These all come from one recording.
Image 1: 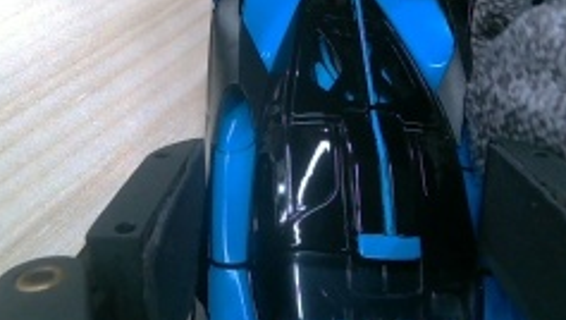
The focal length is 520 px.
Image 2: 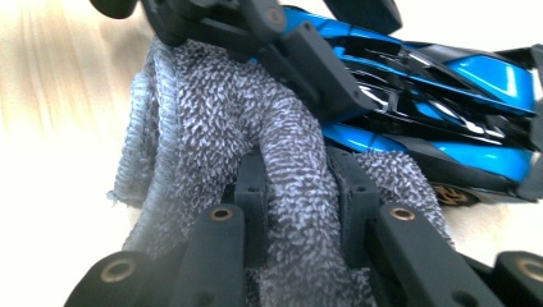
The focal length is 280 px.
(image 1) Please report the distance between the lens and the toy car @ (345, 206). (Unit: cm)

Around 10.0 centimeters.

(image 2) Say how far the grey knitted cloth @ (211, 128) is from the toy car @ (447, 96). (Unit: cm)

Around 9.5 centimeters.

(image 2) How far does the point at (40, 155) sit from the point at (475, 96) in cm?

Around 20.5 centimeters.

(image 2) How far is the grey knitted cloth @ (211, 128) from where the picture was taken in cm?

Around 7.8 centimeters.

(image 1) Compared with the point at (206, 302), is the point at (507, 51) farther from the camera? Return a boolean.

True

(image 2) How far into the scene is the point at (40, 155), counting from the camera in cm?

Around 14.4 centimeters.

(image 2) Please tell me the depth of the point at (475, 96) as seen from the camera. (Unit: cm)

Around 10.9 centimeters.

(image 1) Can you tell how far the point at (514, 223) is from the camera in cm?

Around 8.2 centimeters.

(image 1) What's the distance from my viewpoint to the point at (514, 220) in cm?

Around 8.1 centimeters.

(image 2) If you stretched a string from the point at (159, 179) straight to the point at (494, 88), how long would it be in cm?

Around 13.1 centimeters.

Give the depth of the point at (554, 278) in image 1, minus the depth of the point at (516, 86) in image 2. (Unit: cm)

-4.0 centimeters.

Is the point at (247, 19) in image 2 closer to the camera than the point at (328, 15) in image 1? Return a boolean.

True

